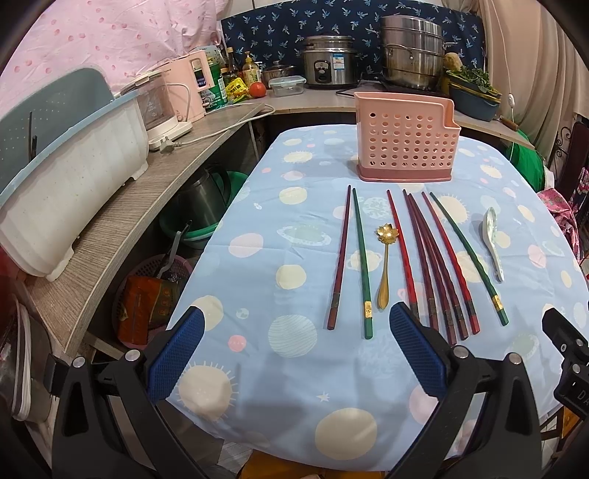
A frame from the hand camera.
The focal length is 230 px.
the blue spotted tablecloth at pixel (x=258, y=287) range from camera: 25 cm.
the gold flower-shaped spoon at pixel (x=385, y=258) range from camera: 26 cm.
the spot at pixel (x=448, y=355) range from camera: 6 cm.
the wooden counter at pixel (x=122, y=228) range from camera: 27 cm.
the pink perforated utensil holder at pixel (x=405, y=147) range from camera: 31 cm.
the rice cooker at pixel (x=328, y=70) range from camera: 74 cm.
